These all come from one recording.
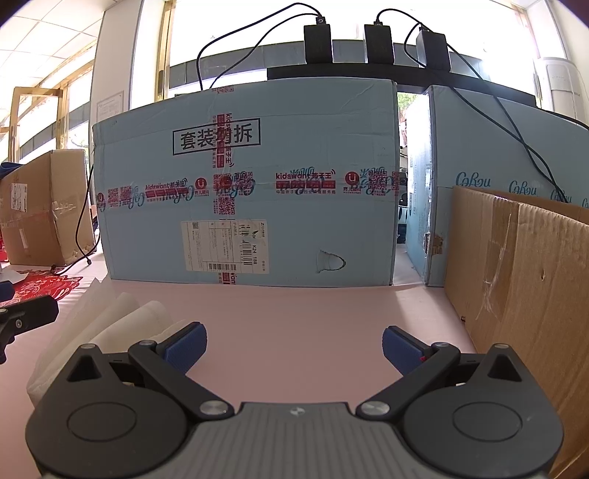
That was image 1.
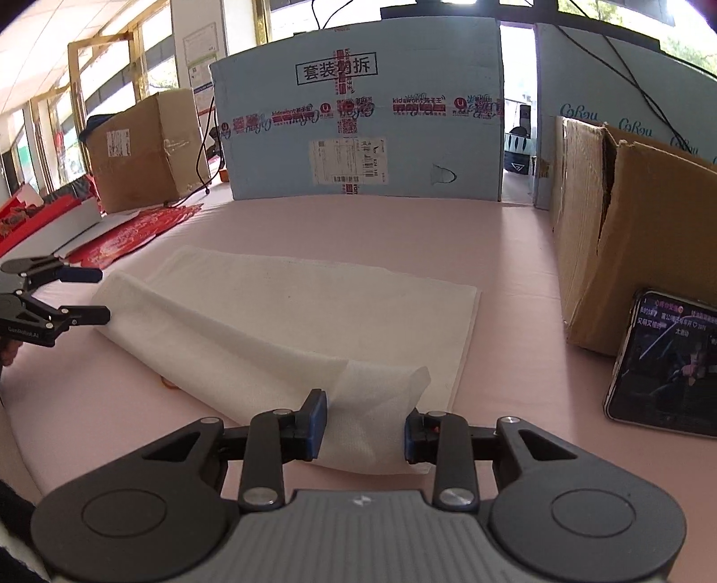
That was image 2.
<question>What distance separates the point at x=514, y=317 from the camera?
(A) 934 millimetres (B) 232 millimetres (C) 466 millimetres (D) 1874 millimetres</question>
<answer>(B)</answer>
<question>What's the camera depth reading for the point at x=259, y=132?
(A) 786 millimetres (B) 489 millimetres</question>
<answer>(B)</answer>
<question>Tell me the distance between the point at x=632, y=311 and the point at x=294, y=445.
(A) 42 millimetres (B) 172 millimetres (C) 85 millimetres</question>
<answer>(B)</answer>
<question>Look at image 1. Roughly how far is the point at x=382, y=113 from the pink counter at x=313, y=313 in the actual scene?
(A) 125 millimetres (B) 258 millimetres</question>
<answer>(B)</answer>
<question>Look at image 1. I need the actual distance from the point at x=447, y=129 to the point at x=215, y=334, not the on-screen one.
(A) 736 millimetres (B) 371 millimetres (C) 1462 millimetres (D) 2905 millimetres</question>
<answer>(B)</answer>
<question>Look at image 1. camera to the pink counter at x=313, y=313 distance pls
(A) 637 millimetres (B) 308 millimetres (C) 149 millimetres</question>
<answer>(B)</answer>
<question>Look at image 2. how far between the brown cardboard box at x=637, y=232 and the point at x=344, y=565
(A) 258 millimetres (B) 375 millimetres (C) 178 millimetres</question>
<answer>(C)</answer>
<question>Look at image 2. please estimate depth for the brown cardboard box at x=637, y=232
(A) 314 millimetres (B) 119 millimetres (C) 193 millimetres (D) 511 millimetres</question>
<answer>(B)</answer>
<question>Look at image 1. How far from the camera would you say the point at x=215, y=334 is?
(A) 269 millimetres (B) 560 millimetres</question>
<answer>(A)</answer>
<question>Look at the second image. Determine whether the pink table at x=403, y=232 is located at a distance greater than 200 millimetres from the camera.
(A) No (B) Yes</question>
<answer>(B)</answer>
